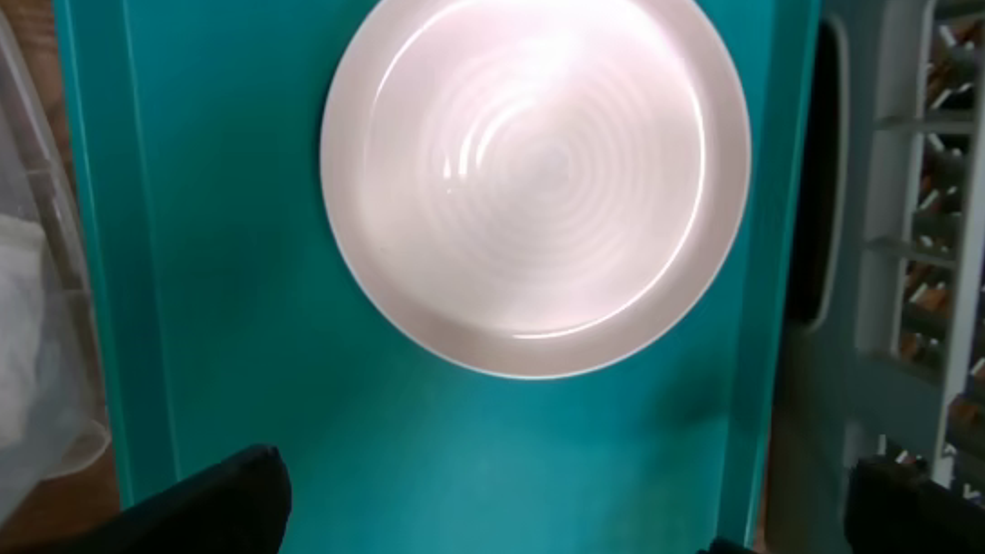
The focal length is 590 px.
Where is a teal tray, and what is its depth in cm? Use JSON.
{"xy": [486, 484], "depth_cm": 29.9}
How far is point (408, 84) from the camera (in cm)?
24.3
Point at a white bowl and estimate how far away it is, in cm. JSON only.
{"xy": [535, 151], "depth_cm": 26.6}
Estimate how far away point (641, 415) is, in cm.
31.5
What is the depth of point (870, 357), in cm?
27.2
